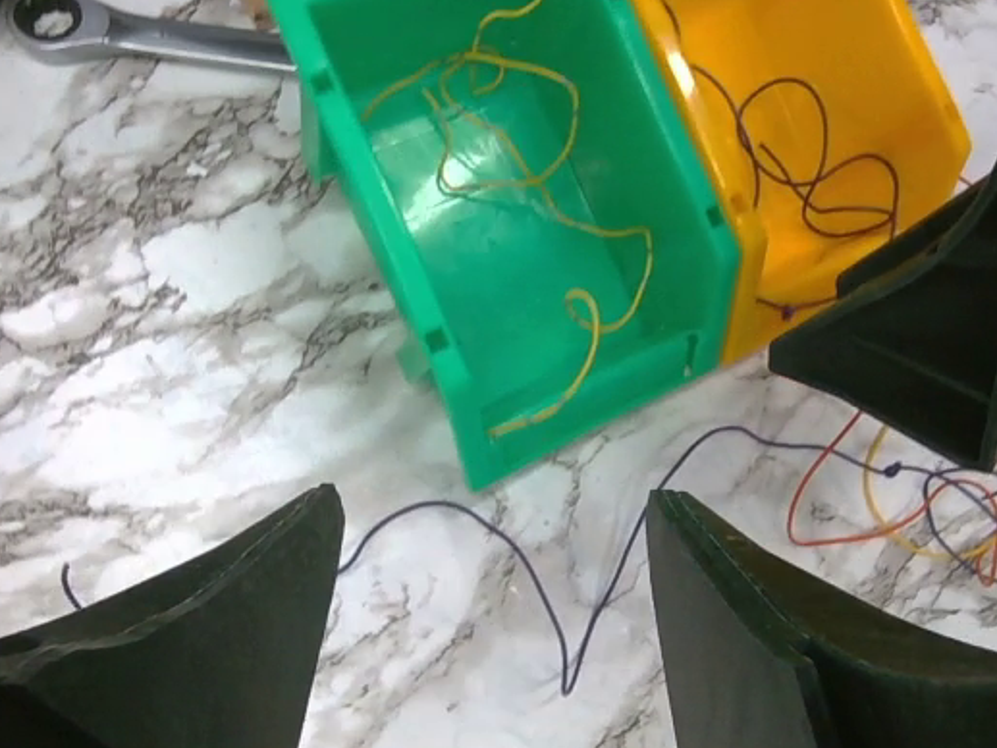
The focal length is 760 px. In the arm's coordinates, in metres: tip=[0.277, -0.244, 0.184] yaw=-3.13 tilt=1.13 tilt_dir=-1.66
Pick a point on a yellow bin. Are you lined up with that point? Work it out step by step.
Yellow bin: pixel (835, 41)
Spot straight below the gripper: (430, 558)
Error right in the image ~ 0.176 m
Error up in the image ~ 0.237 m
Image right, in the arm's axes = (cos(yaw), sin(yaw)) = (cos(-3.13), sin(-3.13)) = (-1.000, -0.012)
Image up, in the arm's axes = (-sin(yaw), cos(yaw)) = (0.012, -1.000)
Move = error right * image right + error up * image up = 0.176 * (-1.000, -0.012) + 0.237 * (0.012, -1.000) = (-0.173, -0.239) m
Target = tip + move = (0.277, -0.244) + (-0.173, -0.239) = (0.104, -0.483) m
Length of the move = sqrt((-0.173)**2 + (-0.239)**2) = 0.295 m
Lined up (within 0.02 m)? 0.295 >= 0.02, so no
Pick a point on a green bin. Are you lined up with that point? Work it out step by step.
Green bin: pixel (585, 417)
Spot straight below the gripper: (430, 558)
Error right in the image ~ 0.056 m
Error up in the image ~ 0.054 m
Image right, in the arm's axes = (cos(yaw), sin(yaw)) = (cos(-3.13), sin(-3.13)) = (-1.000, -0.012)
Image up, in the arm's axes = (-sin(yaw), cos(yaw)) = (0.012, -1.000)
Move = error right * image right + error up * image up = 0.056 * (-1.000, -0.012) + 0.054 * (0.012, -1.000) = (-0.055, -0.055) m
Target = tip + move = (0.277, -0.244) + (-0.055, -0.055) = (0.222, -0.299) m
Length of the move = sqrt((-0.055)**2 + (-0.055)**2) = 0.078 m
Lined up (within 0.02 m)? 0.078 >= 0.02, so no
